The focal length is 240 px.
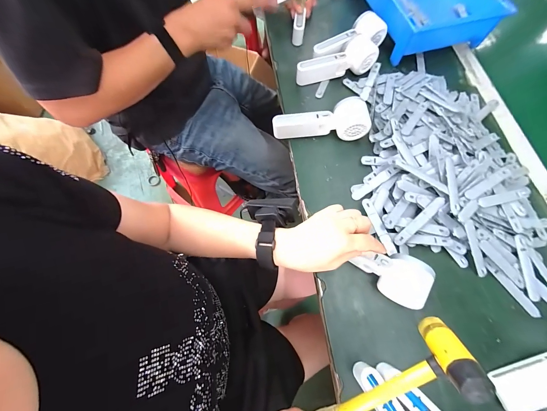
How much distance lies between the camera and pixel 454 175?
0.37 metres

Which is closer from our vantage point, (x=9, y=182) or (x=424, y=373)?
(x=9, y=182)

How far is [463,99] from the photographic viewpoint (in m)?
0.47

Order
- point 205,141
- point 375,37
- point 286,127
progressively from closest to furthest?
point 286,127 < point 375,37 < point 205,141

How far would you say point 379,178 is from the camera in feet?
1.31

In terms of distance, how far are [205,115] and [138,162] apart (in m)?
0.85

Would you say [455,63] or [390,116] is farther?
[455,63]

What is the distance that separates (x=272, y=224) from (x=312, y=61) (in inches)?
13.81

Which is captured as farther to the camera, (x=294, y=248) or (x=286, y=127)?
(x=286, y=127)

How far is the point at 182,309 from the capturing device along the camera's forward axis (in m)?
0.23

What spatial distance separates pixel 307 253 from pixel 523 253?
1.110 ft

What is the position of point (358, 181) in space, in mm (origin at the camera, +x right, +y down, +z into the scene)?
(147, -41, 411)

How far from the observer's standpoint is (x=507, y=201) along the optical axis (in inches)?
14.03

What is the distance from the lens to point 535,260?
14.23 inches

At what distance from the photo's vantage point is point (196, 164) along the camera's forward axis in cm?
71.0

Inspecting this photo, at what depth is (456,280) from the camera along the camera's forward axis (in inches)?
14.03

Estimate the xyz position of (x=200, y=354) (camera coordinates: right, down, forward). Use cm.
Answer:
(-7.1, 14.5, 23.1)

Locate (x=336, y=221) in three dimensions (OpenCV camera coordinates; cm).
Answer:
(8.2, 2.1, 31.0)

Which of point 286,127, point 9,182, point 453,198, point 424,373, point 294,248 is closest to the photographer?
point 9,182

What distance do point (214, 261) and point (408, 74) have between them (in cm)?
55.0

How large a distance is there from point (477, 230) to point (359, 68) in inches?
14.60

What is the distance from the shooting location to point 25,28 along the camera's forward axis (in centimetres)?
32.1

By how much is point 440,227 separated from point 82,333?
0.45 metres
